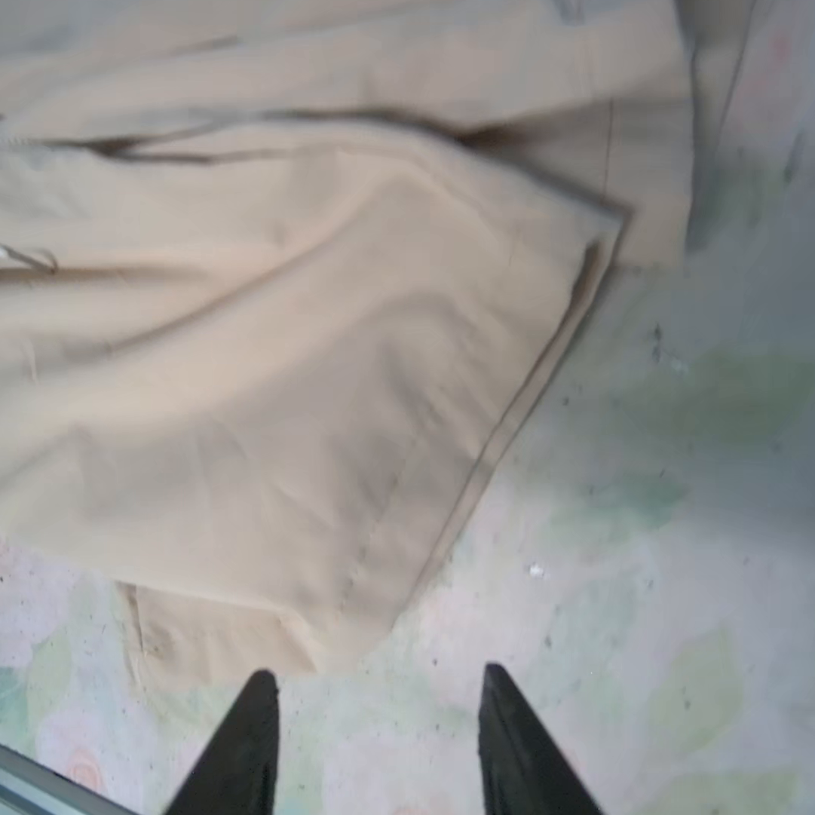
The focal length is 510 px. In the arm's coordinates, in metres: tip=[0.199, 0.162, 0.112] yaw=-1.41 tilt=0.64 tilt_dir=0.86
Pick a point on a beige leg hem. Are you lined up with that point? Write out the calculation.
Beige leg hem: at (424, 555)
Going straight down, the gripper lands at: (479, 551)
Error right in the picture ≈ -0.020 m
Error up in the picture ≈ -0.004 m
Picture right, in the arm's axes = (cos(yaw), sin(yaw)) = (cos(-1.41), sin(-1.41)) = (0.160, -0.987)
Picture up, in the arm's axes = (-sin(yaw), cos(yaw)) = (0.987, 0.160)
Move = error right × picture right + error up × picture up = -0.020 × (0.160, -0.987) + (-0.004) × (0.987, 0.160) = (-0.007, 0.019) m
Goal = tip + move = (0.199, 0.162) + (-0.007, 0.019) = (0.192, 0.181) m
Distance to move = √((-0.007)² + 0.019²) = 0.02025 m
Lined up (within 0.02 m)? 0.02025 ≥ 0.02, so no
